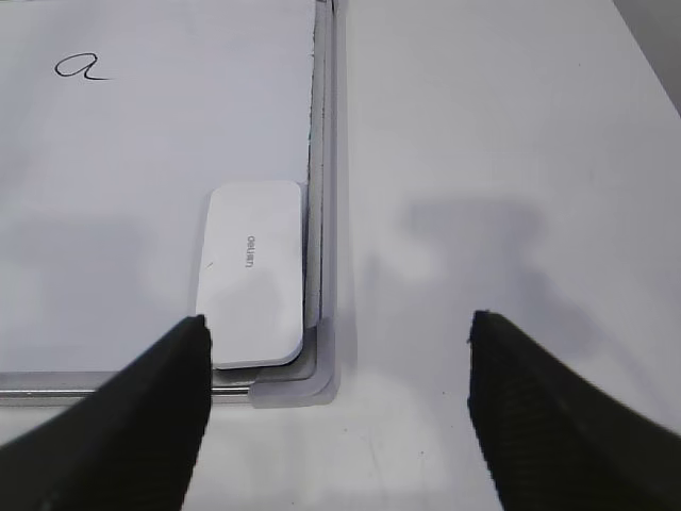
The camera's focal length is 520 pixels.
the point at (471, 306) distance from viewpoint: 34 centimeters
the point at (92, 268) depth from viewpoint: 36 centimeters
nearest pick (the point at (565, 300), the point at (129, 447)): the point at (129, 447)
